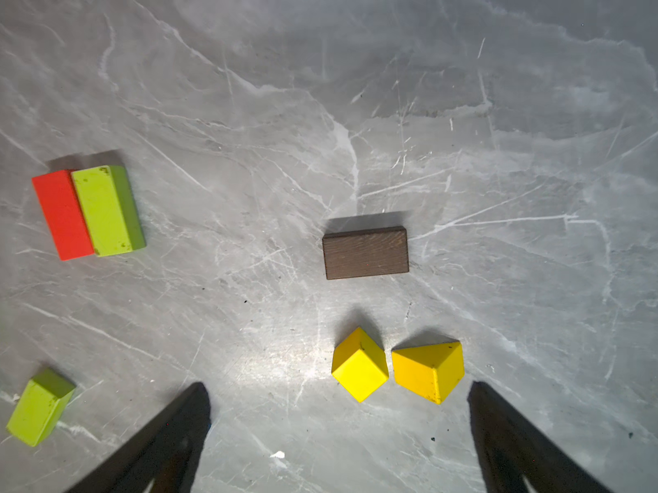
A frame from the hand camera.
Estimate the sideways and vertical offset of the smooth red bar located at column 55, row 189 from the gripper's line of sight. (in mm)
Answer: left 205 millimetres / up 27 millimetres
The gripper must shift which way to line up with the brown bar located at column 370, row 252, left or right?
Answer: right
What is the remaining forward travel for the fingers to reach the smooth red bar located at column 55, row 189 (mm)?
Answer: around 136 millimetres
Forward gap along the gripper's axis between gripper tips and the brown bar located at column 370, row 252 (mm)?
Answer: around 109 millimetres
